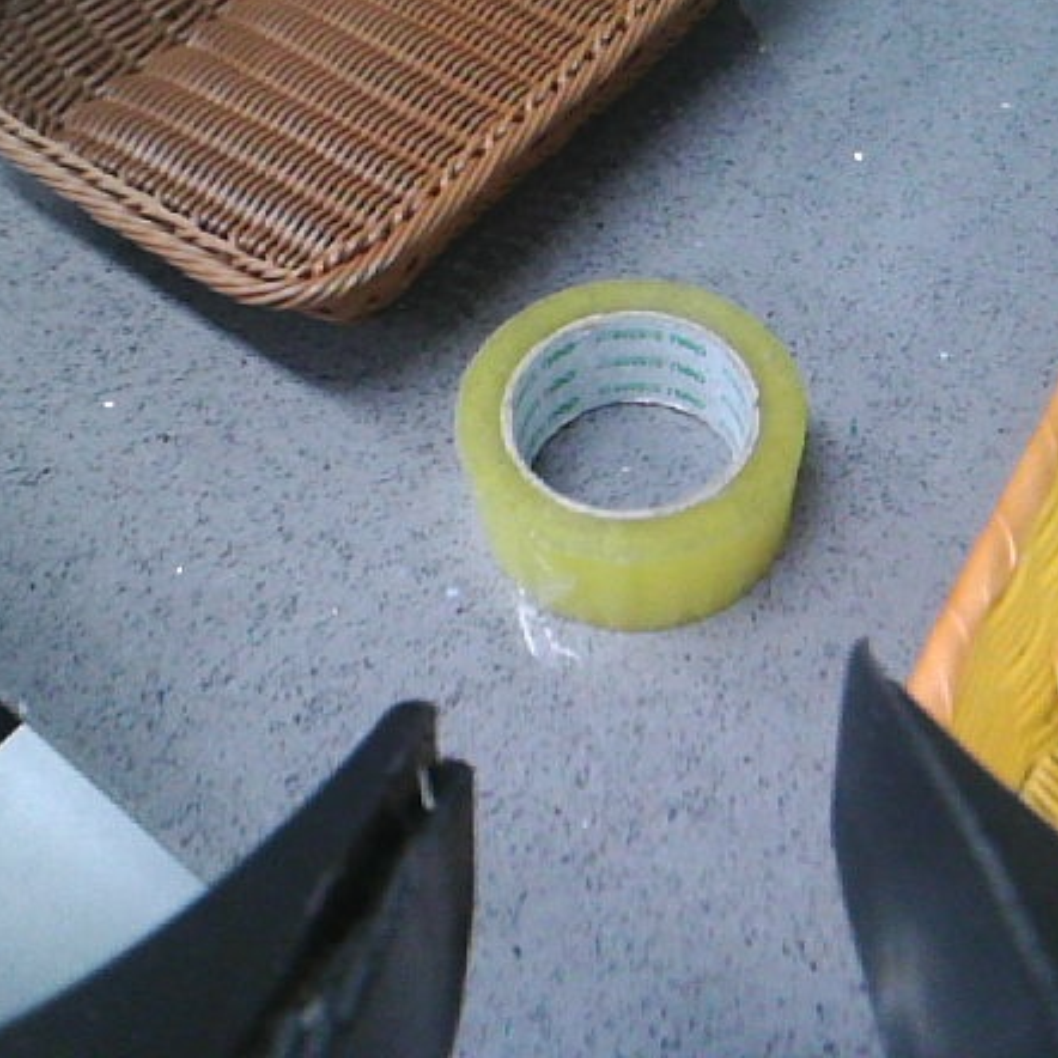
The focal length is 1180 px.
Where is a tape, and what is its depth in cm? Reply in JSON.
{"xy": [616, 341], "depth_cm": 40.3}
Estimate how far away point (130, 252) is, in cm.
47.8
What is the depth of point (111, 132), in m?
0.498
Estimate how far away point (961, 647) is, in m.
0.295
